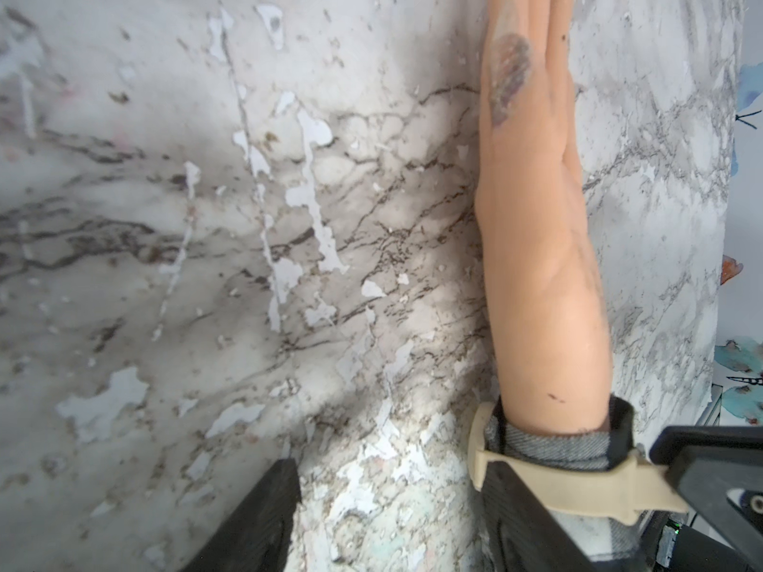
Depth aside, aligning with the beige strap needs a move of 7.8 centimeters to the right and 1.8 centimeters down.
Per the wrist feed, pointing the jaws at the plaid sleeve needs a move down.
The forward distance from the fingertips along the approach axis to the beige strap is 0.6 centimeters.
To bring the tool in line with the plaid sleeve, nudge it right.
